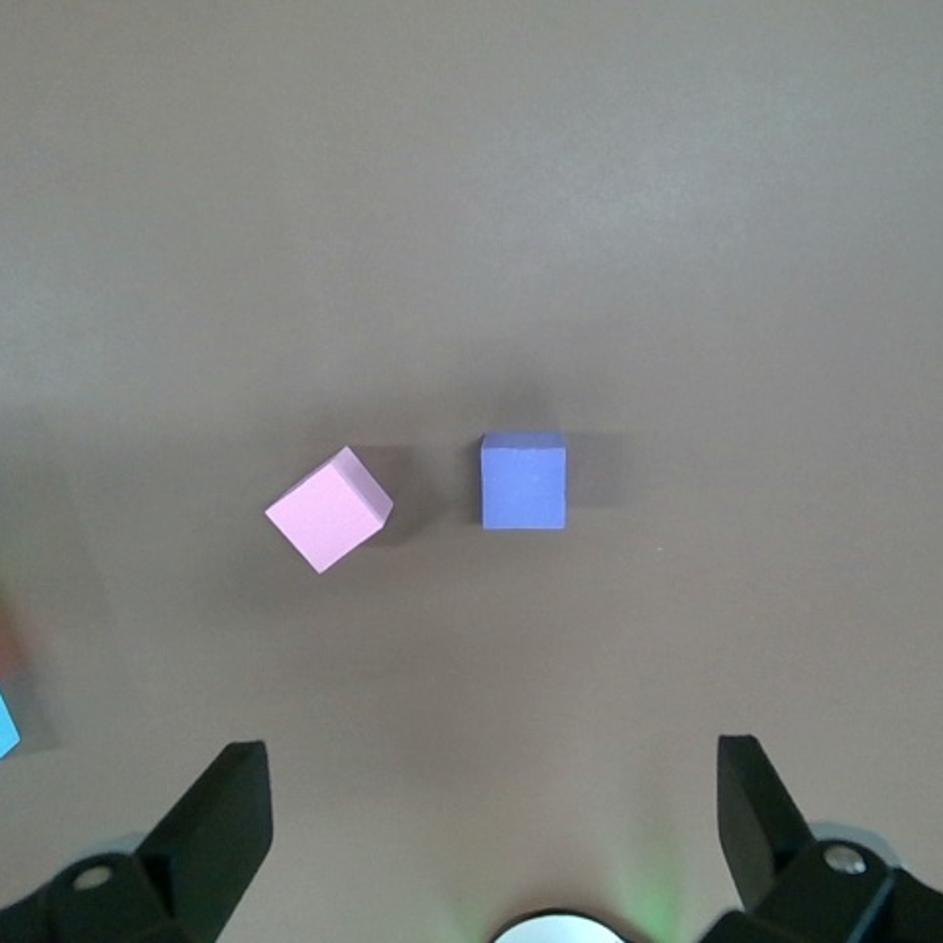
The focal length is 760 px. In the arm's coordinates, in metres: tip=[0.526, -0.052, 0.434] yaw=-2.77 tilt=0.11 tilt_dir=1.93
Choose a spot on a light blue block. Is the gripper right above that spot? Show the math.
Light blue block: at (521, 462)
Where the gripper would land: (525, 422)
Gap right in the image ≈ -0.002 m
Gap up in the image ≈ -0.020 m
Image right, in the arm's axes = (cos(yaw), sin(yaw)) = (cos(-2.77), sin(-2.77)) = (-0.932, -0.363)
Image up, in the arm's axes = (-sin(yaw), cos(yaw)) = (0.363, -0.932)
Move = gap right * image right + gap up * image up = -0.002 * (-0.932, -0.363) + (-0.020) * (0.363, -0.932) = (-0.005, 0.019) m
New position = tip + move = (0.526, -0.052) + (-0.005, 0.019) = (0.521, -0.033) m
Length of the move = sqrt((-0.005)^2 + 0.019^2) = 0.01965 m
Lined up (within 0.02 m)? 0.01965 < 0.02, so yes
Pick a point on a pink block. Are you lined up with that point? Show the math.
Pink block: at (336, 509)
Where the gripper would land: (525, 422)
Gap right in the image ≈ -0.134 m
Gap up in the image ≈ -0.051 m
Image right, in the arm's axes = (cos(yaw), sin(yaw)) = (cos(-2.77), sin(-2.77)) = (-0.932, -0.363)
Image up, in the arm's axes = (-sin(yaw), cos(yaw)) = (0.363, -0.932)
Move = gap right * image right + gap up * image up = -0.134 * (-0.932, -0.363) + (-0.051) * (0.363, -0.932) = (0.106, 0.096) m
New position = tip + move = (0.526, -0.052) + (0.106, 0.096) = (0.632, 0.044) m
Length of the move = sqrt(0.106^2 + 0.096^2) = 0.143 m
Lined up (within 0.02 m)? 0.143 >= 0.02, so no
